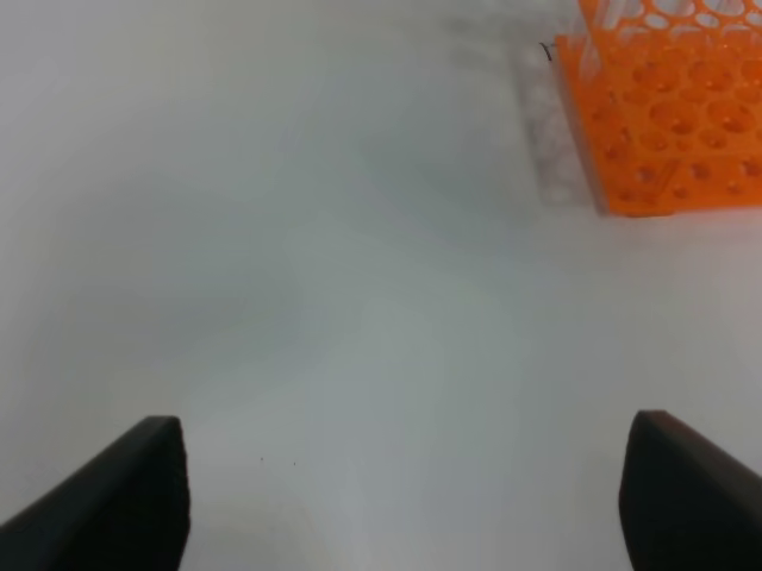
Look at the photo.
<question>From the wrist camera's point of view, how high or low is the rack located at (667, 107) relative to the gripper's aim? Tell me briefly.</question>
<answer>Offset is 0.1 centimetres up.</answer>
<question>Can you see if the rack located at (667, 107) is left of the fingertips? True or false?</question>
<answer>false</answer>
